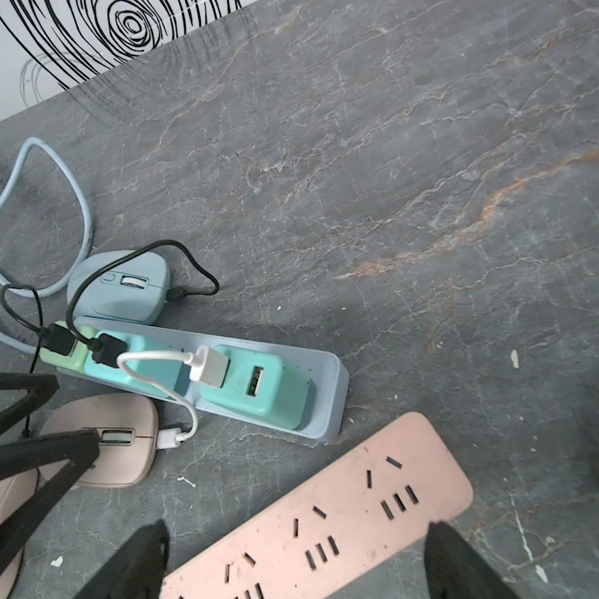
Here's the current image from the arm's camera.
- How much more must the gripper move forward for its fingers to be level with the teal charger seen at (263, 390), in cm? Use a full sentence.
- The fingertips would draw level with the teal charger seen at (263, 390) after a forward move of 7.0 cm.
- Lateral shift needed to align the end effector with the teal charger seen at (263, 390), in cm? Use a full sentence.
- With respect to the gripper tips, the lateral displacement of the teal charger seen at (263, 390) is 1.5 cm to the left.
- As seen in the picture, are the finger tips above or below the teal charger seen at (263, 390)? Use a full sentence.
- The finger tips appear below the teal charger seen at (263, 390) in the picture.
